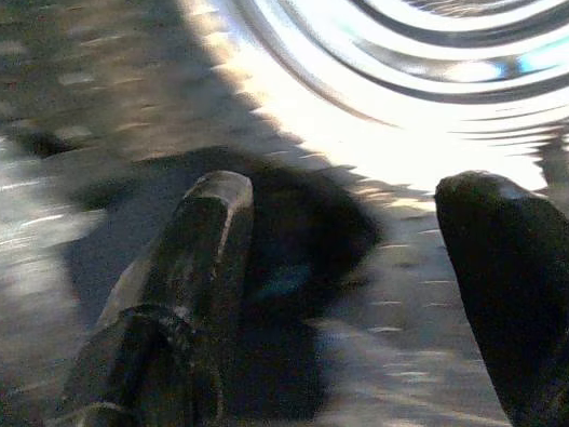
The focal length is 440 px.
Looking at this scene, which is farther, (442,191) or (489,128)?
(489,128)

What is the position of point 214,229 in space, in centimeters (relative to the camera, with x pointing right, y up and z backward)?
(-1.1, -0.3, -6.9)

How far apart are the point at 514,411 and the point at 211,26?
44.6 centimetres

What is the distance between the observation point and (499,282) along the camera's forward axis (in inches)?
2.88

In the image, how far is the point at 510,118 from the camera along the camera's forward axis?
0.451m

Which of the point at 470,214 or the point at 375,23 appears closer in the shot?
the point at 470,214

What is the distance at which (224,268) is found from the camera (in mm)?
68

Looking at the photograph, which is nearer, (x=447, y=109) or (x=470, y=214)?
(x=470, y=214)

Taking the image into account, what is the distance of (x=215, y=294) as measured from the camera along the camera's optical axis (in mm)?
65

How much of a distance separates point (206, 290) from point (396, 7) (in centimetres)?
47.5

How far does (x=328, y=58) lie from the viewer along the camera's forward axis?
47.3 cm

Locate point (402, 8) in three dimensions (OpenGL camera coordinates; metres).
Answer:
(0.125, 0.217, -0.456)

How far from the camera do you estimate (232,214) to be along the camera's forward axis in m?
0.074

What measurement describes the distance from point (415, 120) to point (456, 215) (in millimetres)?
407

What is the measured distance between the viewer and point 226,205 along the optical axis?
0.244 ft

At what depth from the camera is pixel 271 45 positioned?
0.462m

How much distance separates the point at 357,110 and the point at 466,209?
0.410 metres

